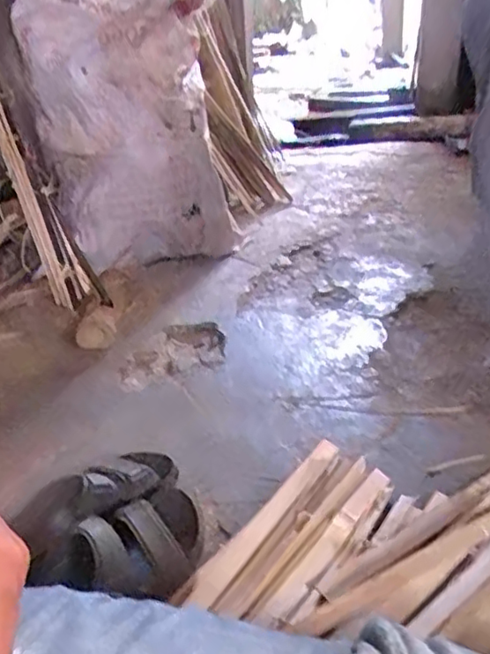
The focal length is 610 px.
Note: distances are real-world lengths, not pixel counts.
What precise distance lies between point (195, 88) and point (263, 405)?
83.7 cm

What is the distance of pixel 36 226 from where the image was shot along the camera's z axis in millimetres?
1311

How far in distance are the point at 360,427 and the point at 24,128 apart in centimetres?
104.6

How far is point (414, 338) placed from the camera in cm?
111.7

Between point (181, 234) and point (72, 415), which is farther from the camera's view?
point (181, 234)

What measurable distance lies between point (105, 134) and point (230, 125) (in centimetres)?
84.7

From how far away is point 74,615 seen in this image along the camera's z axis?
0.345 metres

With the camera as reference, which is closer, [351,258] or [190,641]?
[190,641]

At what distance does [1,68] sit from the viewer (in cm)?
136.9

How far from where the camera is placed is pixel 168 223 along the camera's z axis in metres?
1.491

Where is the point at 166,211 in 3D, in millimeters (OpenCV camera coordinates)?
(-189, -277, 1472)

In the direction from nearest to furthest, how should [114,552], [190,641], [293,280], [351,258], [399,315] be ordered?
[190,641], [114,552], [399,315], [293,280], [351,258]

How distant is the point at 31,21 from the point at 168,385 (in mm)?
879

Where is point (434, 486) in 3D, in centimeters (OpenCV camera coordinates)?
(23.6, 19.9, 76.4)

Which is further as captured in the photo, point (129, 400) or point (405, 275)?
point (405, 275)

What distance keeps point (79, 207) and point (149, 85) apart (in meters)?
0.312

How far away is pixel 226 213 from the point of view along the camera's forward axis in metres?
1.621

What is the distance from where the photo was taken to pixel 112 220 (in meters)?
1.391

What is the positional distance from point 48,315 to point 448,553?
988 mm

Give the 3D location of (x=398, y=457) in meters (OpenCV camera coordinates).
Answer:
(0.204, 0.174, 0.813)

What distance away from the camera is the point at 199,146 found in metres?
1.411

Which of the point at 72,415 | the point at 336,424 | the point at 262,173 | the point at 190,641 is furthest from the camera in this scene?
the point at 262,173

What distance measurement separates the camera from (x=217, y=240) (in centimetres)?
158.0
